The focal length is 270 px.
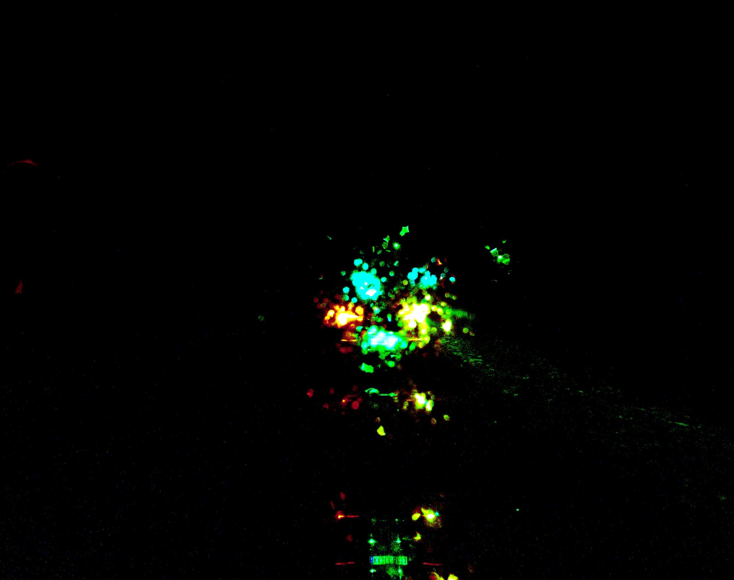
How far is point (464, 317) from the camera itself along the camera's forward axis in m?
11.2

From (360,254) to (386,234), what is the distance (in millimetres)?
6369

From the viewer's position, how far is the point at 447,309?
14.1m

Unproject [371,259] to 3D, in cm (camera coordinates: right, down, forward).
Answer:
(-14, -523, 5007)

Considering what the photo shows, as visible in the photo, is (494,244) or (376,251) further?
(376,251)

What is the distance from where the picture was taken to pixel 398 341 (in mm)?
4861

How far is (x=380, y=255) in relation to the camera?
4978 centimetres

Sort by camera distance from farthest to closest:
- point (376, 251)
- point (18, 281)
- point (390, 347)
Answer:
point (376, 251) > point (18, 281) > point (390, 347)

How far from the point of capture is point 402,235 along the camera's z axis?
1993 inches

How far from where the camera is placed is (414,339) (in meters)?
4.95

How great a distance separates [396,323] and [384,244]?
45603 mm

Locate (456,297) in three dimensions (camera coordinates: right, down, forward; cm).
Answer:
(393, 40, 1283)

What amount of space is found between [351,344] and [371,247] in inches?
1809

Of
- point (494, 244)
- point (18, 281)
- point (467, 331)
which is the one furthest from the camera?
point (494, 244)

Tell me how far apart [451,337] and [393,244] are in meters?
42.5

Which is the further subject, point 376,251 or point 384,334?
point 376,251

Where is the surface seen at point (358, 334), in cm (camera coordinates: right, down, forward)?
(-25, 82, 496)

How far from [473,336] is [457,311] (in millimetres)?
4405

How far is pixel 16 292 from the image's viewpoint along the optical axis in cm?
968

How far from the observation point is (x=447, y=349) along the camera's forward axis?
21.7 feet

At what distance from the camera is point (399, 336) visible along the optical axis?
193 inches

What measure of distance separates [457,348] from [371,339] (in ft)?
8.67

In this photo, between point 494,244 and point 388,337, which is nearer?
point 388,337
